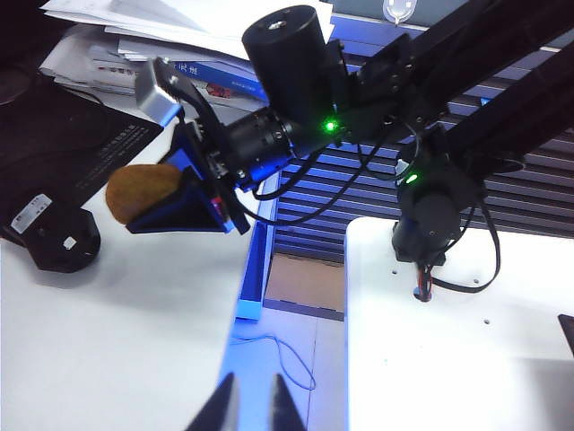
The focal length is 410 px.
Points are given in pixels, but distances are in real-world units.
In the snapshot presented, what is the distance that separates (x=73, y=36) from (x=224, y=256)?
508mm

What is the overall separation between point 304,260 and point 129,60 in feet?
3.063

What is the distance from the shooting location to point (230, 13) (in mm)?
587

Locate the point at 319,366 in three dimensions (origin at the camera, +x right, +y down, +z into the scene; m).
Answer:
(0.073, 0.437, 1.188)

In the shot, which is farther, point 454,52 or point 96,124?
point 96,124

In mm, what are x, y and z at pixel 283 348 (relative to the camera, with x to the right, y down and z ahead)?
(-32, 393, 1212)

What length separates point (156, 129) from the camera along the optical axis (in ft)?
1.955

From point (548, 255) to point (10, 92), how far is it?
779 millimetres

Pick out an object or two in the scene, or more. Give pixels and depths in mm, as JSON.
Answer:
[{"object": "kiwi", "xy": [142, 189], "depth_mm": 339}]

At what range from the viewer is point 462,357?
0.406 metres

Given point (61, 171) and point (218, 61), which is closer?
point (61, 171)

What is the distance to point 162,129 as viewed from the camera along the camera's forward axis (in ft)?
1.960

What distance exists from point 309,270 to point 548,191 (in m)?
0.735

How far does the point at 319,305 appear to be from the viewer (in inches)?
50.54

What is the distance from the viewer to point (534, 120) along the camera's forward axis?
1.058ft

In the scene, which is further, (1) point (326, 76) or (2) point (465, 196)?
(2) point (465, 196)

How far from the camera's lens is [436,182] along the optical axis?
1.225ft

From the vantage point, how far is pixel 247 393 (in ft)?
3.673
